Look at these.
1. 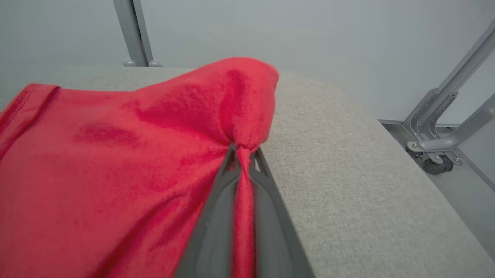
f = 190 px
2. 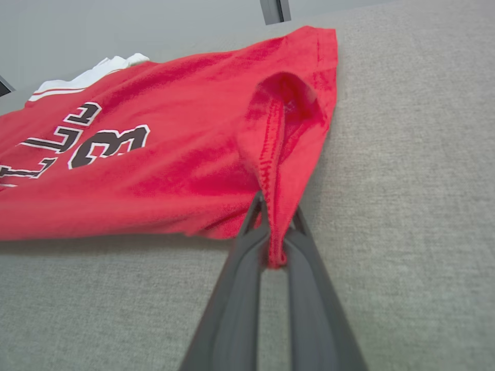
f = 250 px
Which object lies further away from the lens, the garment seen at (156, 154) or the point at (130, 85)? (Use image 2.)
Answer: It would be the point at (130, 85).
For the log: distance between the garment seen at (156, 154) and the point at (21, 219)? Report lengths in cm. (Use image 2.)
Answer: It's about 9.2 cm.
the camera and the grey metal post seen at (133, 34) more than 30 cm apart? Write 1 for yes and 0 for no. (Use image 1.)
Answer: 1
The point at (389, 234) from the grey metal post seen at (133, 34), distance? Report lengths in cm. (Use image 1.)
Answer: About 65.1 cm, straight-line.
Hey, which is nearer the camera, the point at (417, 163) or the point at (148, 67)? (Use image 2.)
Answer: Looks like the point at (417, 163).
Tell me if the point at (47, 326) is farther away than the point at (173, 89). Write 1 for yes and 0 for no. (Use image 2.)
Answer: 0
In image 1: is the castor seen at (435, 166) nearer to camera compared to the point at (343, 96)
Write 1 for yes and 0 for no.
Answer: 0
